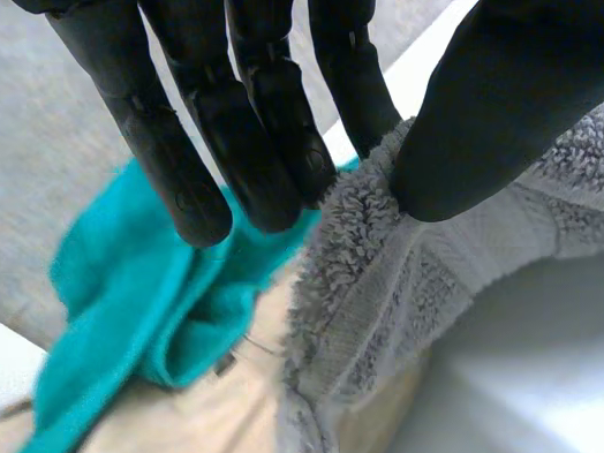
**Question:** How far back from the lens is the spot at 238,267? Use a full sentence.
**Answer:** The camera depth at the spot at 238,267 is 344 mm.

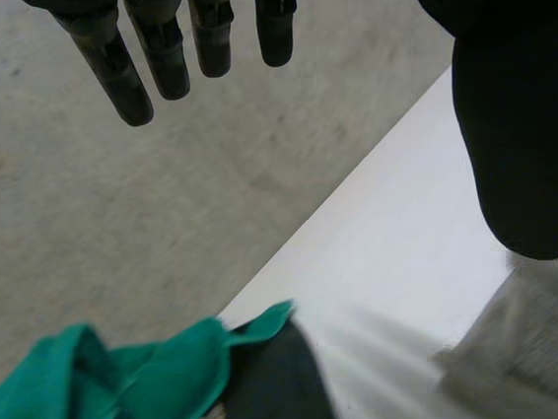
**Question:** How far back from the lens is the spot at 92,294? Use a full sentence.
**Answer:** The camera depth at the spot at 92,294 is 610 mm.

